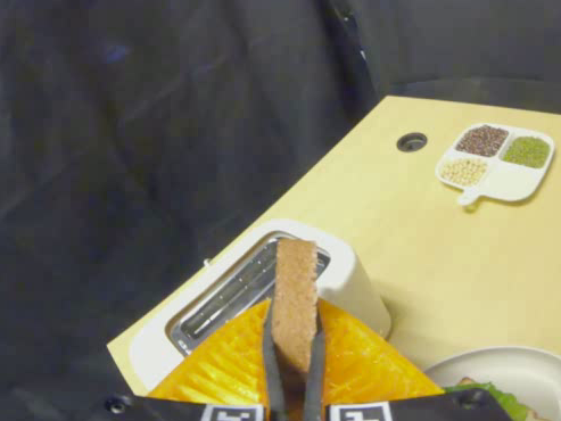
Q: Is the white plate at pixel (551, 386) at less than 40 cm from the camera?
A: yes
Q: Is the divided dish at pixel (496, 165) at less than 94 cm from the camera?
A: yes
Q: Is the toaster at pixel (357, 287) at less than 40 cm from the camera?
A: yes
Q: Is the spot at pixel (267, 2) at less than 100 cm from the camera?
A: yes
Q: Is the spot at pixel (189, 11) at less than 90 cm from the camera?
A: yes
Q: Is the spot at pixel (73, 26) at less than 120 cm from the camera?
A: yes
